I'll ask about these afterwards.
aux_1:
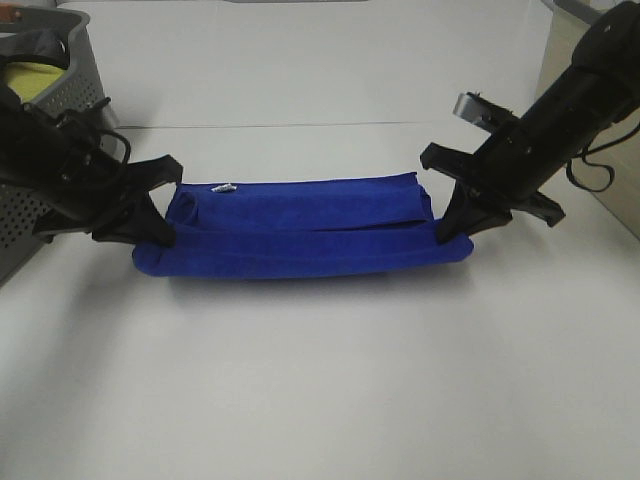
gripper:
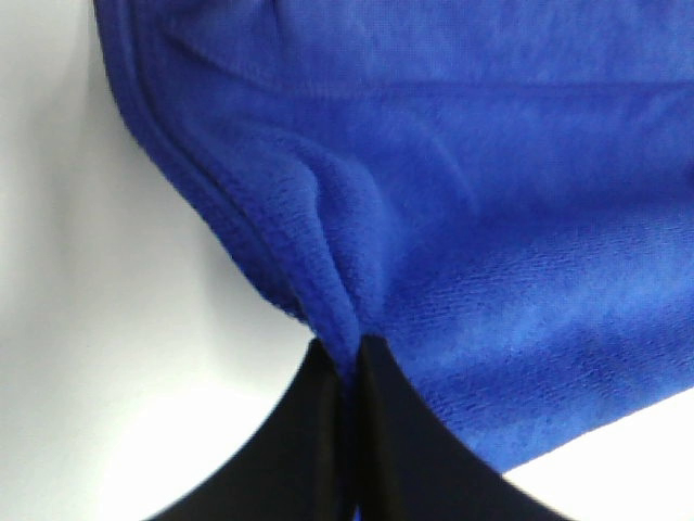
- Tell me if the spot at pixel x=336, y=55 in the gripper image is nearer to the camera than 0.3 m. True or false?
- True.
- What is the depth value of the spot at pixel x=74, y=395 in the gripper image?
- 0.162 m.
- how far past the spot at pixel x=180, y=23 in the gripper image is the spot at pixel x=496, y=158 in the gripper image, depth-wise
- 0.058 m.
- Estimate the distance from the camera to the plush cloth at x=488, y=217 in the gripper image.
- 0.213 m.
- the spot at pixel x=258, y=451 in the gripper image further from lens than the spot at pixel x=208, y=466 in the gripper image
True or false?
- False.
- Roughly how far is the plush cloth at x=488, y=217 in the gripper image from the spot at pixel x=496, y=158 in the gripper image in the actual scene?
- 0.026 m.
